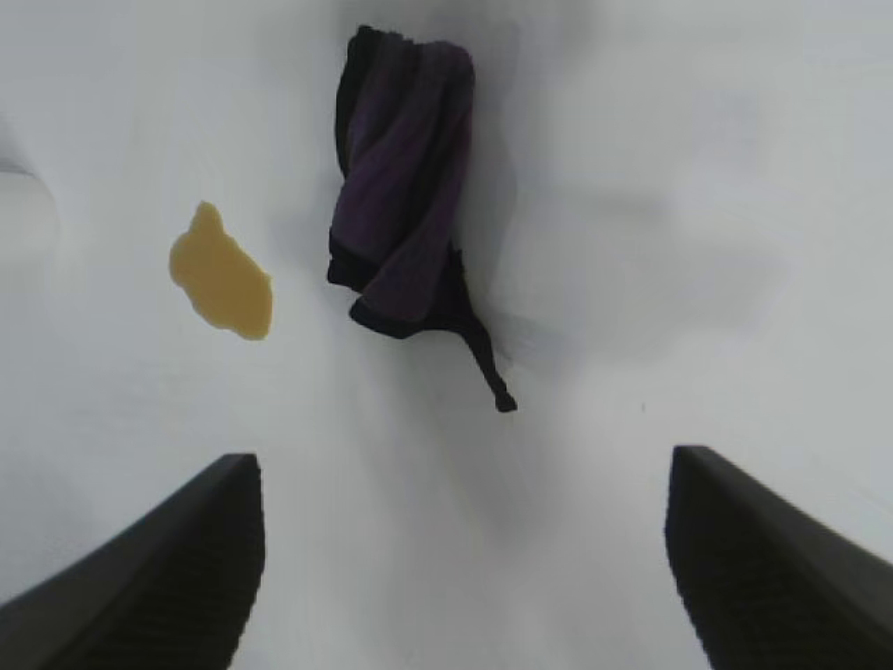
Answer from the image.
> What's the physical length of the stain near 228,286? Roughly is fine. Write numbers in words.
Sixty-seven millimetres
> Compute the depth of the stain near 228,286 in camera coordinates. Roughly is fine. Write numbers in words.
Three hundred fifty-one millimetres
